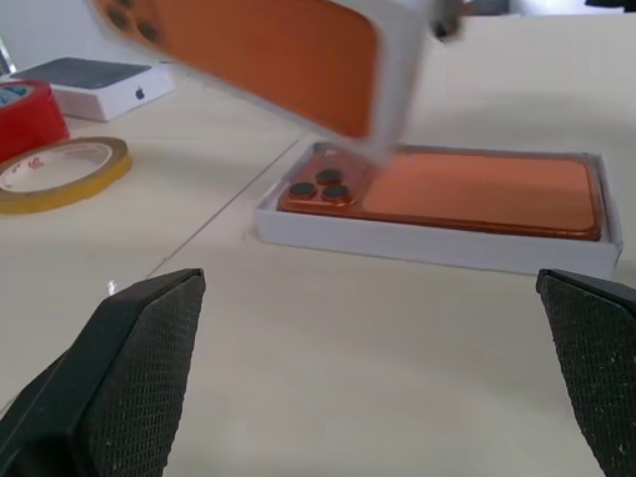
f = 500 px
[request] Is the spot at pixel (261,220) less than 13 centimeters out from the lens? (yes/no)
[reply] No.
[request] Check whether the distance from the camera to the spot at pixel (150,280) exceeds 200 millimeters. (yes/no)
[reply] No.
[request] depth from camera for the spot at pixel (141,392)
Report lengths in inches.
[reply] 2.8 inches.
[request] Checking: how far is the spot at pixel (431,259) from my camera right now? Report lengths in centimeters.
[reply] 23.9 centimeters.
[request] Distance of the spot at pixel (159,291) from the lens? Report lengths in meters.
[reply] 0.082 meters.
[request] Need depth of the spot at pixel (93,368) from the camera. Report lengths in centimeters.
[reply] 6.3 centimeters.
